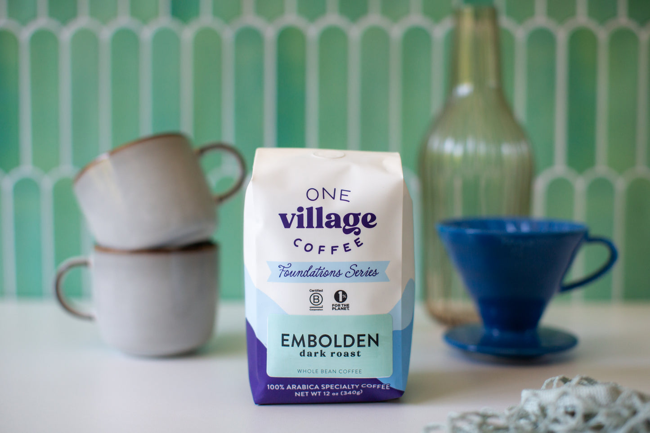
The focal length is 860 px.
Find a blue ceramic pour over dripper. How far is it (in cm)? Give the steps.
Location: (515, 272)
Edges: (448, 333), (601, 237)
Span in the image = √((601 − 448)² + (333 − 237)²) = 181 px
True span ≈ 14.4 cm
Distance = focal length × true span / span in the image = 860 × 14.4 / 181 = 68.4 cm
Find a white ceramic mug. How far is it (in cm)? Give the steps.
Location: (151, 194)
Edges: (80, 205), (245, 176)
Span in the image = √((245 − 80)² + (205 − 176)²) = 168 px
True span ≈ 12.9 cm
Distance = focal length × true span / span in the image = 860 × 12.9 / 168 = 66.0 cm
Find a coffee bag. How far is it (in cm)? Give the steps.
Location: (328, 277)
Edges: (325, 150), (329, 402)
Span in the image = √((329 − 325)² + (402 − 150)²) = 252 px
True span ≈ 17.0 cm
Distance = focal length × true span / span in the image = 860 × 17.0 / 252 = 58.0 cm
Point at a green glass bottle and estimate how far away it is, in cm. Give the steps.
Location: (471, 157)
Edges: (450, 323), (489, 6)
Span in the image = √((489 − 450)² + (323 − 6)²) = 319 px
True span ≈ 29.5 cm
Distance = focal length × true span / span in the image = 860 × 29.5 / 319 = 79.5 cm
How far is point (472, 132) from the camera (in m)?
0.792
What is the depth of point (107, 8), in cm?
87.8
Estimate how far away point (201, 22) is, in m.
0.874
